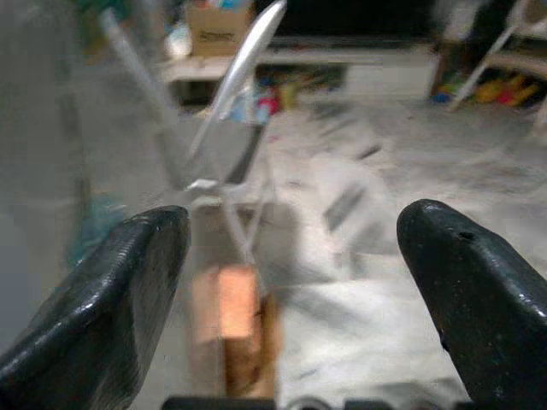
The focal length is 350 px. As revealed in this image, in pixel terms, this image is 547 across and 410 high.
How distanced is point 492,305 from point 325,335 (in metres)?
0.972

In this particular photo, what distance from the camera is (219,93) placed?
2.157 feet

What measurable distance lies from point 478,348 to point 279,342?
0.949 meters

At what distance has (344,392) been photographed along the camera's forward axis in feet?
2.777

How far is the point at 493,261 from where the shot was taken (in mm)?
66

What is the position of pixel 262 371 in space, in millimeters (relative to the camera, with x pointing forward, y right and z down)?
(852, -31, 419)

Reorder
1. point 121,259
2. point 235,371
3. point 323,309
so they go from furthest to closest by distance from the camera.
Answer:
point 323,309 > point 235,371 > point 121,259

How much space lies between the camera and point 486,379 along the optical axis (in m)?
0.067

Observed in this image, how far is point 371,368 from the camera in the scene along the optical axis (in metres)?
0.891

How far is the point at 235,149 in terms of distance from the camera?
996 millimetres

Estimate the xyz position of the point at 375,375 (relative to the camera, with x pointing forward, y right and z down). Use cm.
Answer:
(87.8, 25.8, 44.2)

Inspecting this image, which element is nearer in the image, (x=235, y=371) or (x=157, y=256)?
(x=157, y=256)

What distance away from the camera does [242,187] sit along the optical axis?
0.877 metres

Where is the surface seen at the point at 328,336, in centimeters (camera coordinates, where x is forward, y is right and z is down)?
(96.0, 15.0, 37.3)

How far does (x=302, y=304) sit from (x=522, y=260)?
40.34 inches

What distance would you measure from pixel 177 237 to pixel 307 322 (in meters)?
0.970

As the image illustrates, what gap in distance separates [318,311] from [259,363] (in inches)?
9.76

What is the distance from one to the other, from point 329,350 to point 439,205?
36.74 inches

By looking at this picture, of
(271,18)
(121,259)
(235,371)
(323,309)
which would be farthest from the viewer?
(323,309)

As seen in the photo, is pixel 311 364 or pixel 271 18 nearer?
pixel 271 18

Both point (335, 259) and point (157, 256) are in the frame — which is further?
point (335, 259)

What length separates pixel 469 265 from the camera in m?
0.070

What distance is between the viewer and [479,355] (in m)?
0.068
